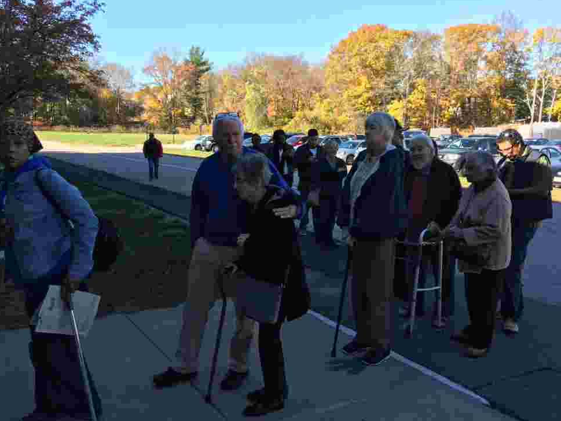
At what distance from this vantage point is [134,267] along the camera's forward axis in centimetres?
711

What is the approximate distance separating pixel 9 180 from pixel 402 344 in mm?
3256

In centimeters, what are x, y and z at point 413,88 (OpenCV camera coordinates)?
(1363, -1250, 5715)

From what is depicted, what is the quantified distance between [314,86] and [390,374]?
69.9m

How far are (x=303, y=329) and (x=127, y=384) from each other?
171cm

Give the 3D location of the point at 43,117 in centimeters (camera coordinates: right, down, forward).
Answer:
(-1463, -572, 3446)

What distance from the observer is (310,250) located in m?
8.60

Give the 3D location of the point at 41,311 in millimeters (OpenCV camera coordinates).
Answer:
(-1286, 545, 3004)

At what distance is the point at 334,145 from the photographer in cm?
854

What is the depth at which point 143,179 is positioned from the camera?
793 inches

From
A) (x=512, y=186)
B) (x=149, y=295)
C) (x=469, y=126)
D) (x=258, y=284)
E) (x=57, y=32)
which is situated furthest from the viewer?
(x=469, y=126)

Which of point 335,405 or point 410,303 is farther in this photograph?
point 410,303

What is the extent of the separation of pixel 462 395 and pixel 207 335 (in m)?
2.19

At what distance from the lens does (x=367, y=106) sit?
55589 mm

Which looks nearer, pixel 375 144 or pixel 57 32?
pixel 375 144

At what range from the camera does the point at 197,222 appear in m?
3.75

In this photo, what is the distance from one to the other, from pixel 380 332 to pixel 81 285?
2203mm

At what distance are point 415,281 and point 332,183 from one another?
4037 millimetres

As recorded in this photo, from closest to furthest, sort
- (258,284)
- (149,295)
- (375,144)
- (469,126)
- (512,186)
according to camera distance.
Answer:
(258,284) < (375,144) < (512,186) < (149,295) < (469,126)

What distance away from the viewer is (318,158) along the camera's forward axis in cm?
870

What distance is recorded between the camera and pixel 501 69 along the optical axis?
196ft

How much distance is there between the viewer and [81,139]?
6596 centimetres

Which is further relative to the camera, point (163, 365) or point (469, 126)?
point (469, 126)
